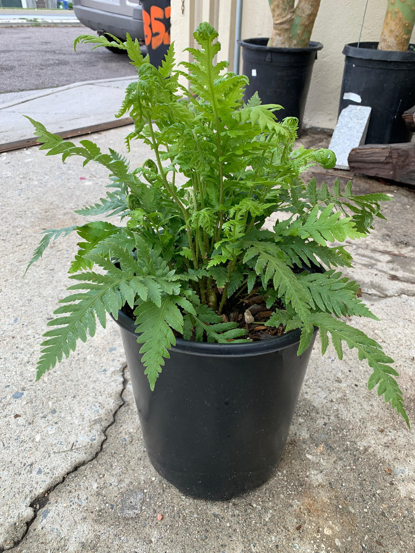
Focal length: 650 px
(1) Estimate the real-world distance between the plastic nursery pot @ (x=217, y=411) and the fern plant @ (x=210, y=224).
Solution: 27.5 centimeters
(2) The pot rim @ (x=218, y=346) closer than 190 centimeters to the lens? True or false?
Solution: true
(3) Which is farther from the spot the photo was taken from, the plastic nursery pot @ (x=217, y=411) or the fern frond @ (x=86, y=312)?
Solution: the plastic nursery pot
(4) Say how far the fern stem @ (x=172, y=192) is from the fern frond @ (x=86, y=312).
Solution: 20.7 centimeters
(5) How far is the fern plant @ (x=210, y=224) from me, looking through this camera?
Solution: 86.5 centimeters
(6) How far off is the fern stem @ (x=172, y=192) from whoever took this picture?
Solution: 89.3 centimeters
